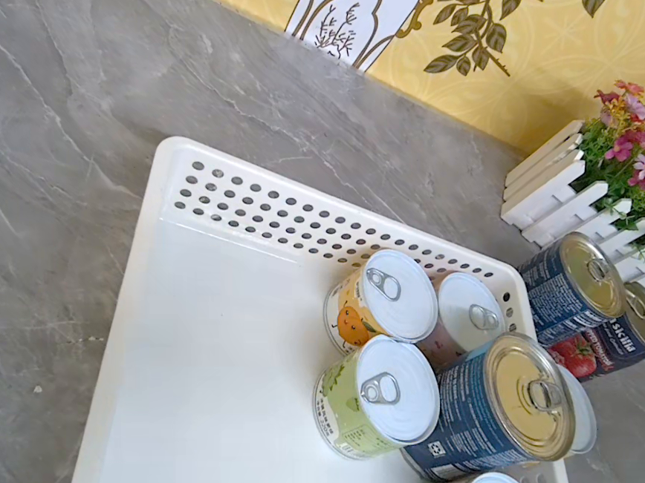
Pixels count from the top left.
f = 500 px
Looking at the green can seen at [377, 393], how wide is it? Reply in plain English. 9.6 cm, roughly.
Find the distance between the dark blue can seen at [571, 276] and the green can seen at [377, 393]. Reply in plain English. 23.0 cm or so.
Which is more close to camera, the green can seen at [377, 393] or the dark blue can seen at [571, 276]? Reply in plain English. It's the green can.
